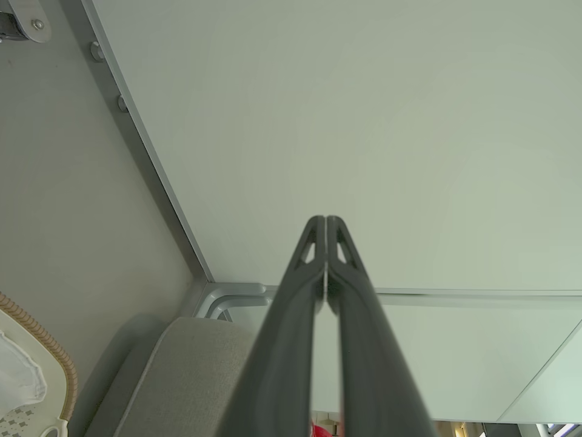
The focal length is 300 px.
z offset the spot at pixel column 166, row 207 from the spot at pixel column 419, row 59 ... 37.8 cm.
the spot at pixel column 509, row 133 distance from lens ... 47.8 cm.
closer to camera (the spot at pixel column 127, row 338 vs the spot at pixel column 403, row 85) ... The spot at pixel column 403, row 85.
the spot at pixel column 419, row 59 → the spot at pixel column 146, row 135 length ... 54.7 cm.
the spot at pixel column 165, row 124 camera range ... 60.5 cm.
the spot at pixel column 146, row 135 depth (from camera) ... 63.1 cm.
